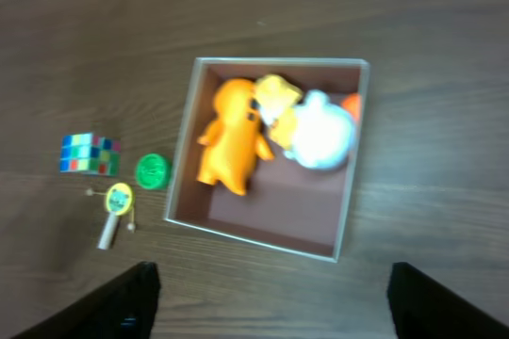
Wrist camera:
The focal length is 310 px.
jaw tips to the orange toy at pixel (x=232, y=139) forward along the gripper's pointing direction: 269 mm
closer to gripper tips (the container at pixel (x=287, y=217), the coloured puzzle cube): the container
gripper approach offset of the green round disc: 325 mm
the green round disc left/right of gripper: left
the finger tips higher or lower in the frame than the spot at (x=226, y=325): higher
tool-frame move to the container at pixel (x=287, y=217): right 21 mm, down 145 mm, forward 252 mm
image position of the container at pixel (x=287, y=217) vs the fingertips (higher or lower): higher
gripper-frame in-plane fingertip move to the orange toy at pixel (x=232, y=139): left 44 mm, down 48 mm
